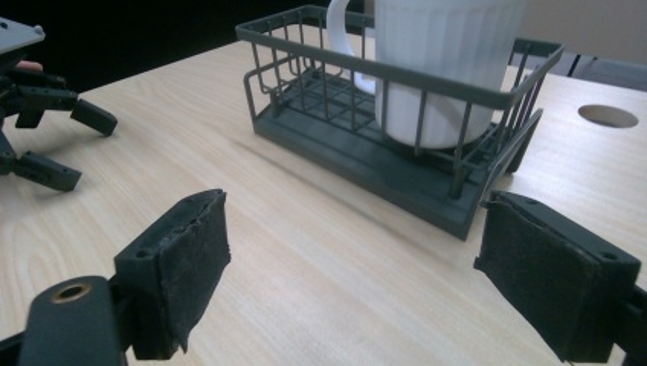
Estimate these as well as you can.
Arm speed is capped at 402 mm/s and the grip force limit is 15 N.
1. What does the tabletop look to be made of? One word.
Wood
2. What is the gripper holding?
The gripper is open and isn't holding anything.
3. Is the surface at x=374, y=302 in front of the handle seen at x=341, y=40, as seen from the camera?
yes
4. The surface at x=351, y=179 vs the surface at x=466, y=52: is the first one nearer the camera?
no
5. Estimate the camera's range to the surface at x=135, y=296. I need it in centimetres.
6.4 cm
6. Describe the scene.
A dark grey wire basket sits on a pale wood-grain table with a white ribbed mug inside it. Two black gripper fingers are open in the foreground, and part of another black mechanical device is visible at the left.
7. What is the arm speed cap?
402 mm/s
